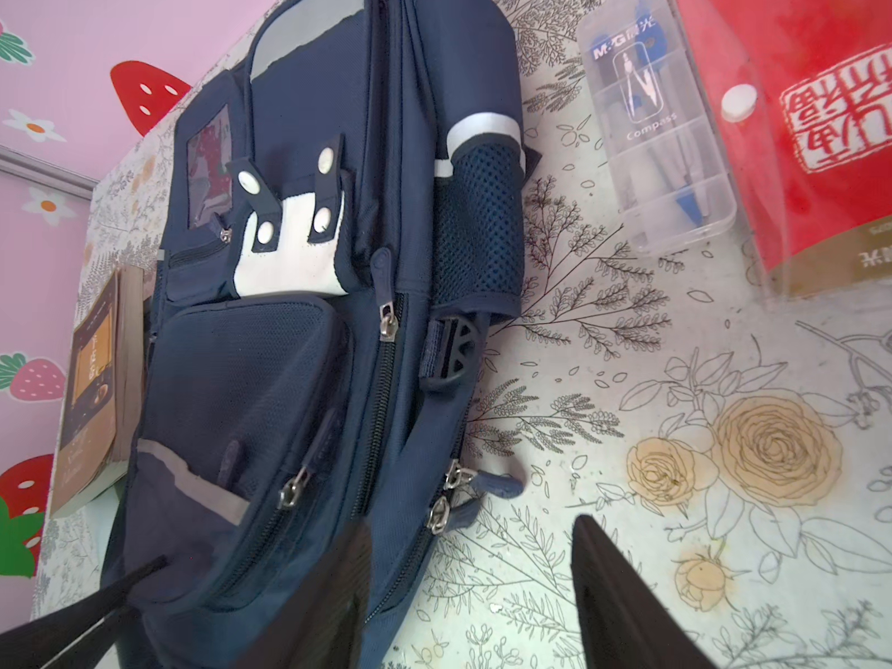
TCP centering move for the bag at <342, 252>	0.07 m left / 0.03 m up
alignment offset from the tool axis to the red packet	0.15 m right / 0.08 m up
the bag at <342, 252> z-depth	0.20 m
fingers to the red packet forward along the approach axis	0.09 m
